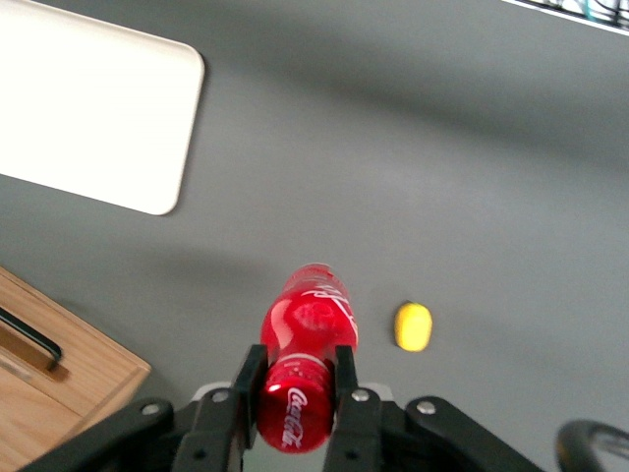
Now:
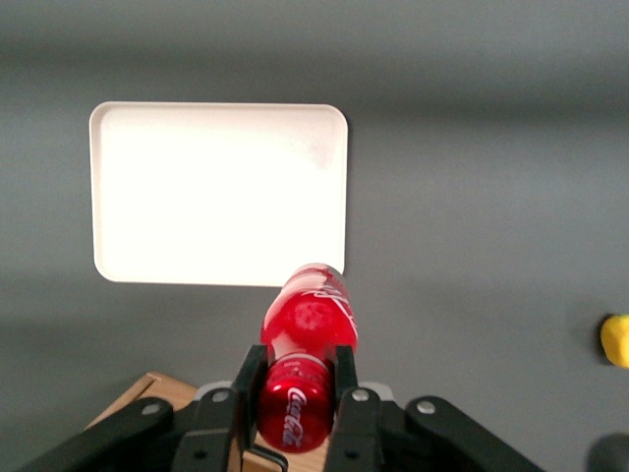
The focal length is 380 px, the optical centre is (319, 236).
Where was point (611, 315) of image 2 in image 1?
[408, 301]
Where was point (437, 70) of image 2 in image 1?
[298, 38]
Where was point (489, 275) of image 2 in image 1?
[308, 241]
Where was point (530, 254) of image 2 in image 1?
[348, 230]
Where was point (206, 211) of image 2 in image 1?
[58, 118]
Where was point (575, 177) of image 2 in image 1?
[404, 170]
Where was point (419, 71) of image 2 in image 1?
[280, 34]
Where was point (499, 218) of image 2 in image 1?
[327, 191]
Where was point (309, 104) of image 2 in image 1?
[171, 40]
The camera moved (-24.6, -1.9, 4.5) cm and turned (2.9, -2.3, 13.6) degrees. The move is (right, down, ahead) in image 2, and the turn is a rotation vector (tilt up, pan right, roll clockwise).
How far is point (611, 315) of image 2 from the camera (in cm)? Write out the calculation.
In image 1: (408, 301)
Lens distortion: small
Without the rotation = (408, 301) rotated by (-2.9, 2.3, -13.6) degrees = (440, 297)
Shift in x = 440 - 611 = -171 px
Pixels from centre = 440 - 319 = 121 px
Depth = (focal length * move right - pixels from centre * move ahead) / shift = (380 * (-24.6) - 121 * 4.5) / (-171) = (-9348 - 544.5) / (-171) = -9892.5 / (-171) = 57.9 cm
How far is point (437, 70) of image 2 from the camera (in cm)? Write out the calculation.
In image 1: (298, 38)
Lens distortion: small
Without the rotation = (298, 38) rotated by (-2.9, 2.3, -13.6) degrees = (271, 71)
Shift in x = 271 - 437 = -166 px
Pixels from centre = 271 - 319 = -48 px
Depth = (focal length * move right - pixels from centre * move ahead) / shift = (380 * (-24.6) - (-48) * 4.5) / (-166) = (-9348 - (-216)) / (-166) = -9132 / (-166) = 55.0 cm
